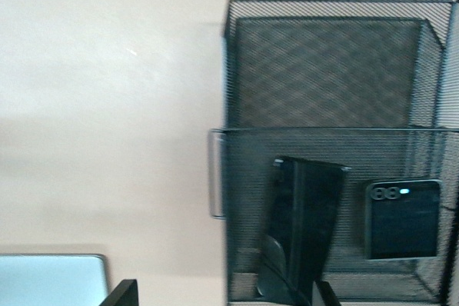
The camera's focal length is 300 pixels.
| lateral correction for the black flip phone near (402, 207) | right |
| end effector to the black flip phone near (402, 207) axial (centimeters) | 12.7 |
